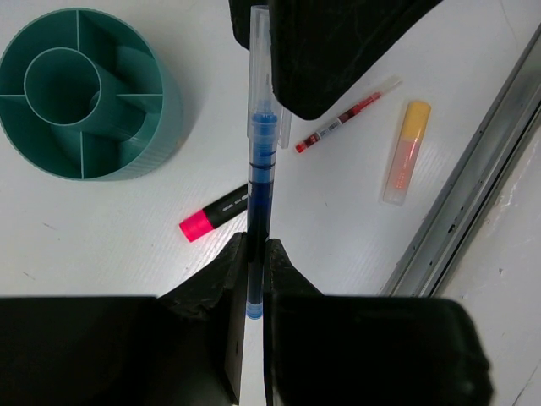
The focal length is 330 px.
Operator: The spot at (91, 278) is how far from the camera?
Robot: Roughly 391 millimeters.
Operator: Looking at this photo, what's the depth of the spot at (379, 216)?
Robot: Maybe 389 millimeters.
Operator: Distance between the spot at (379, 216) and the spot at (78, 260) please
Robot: ~359 millimeters
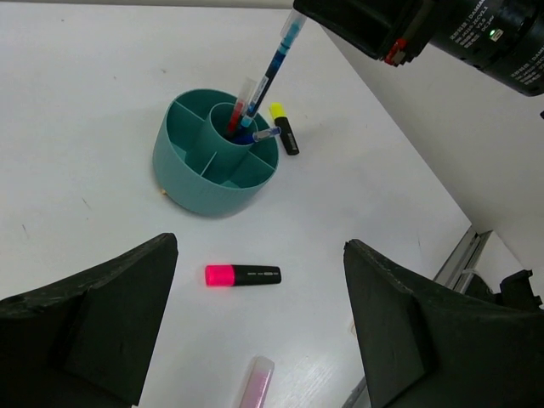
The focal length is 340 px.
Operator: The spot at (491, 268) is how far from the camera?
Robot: Roughly 745 millimeters.
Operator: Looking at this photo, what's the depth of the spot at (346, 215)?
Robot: Maybe 594 millimeters.
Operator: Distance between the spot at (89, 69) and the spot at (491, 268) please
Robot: ~868 millimeters
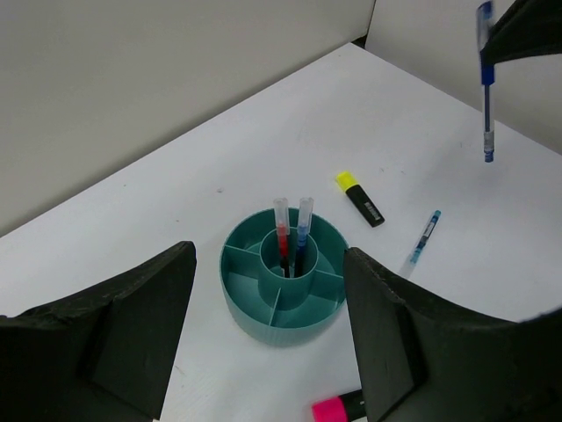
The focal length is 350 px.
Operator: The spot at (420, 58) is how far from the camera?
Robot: Roughly 798 millimeters.
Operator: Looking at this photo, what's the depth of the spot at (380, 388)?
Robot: Maybe 91 millimeters.
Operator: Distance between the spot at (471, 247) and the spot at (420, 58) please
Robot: ~501 millimeters
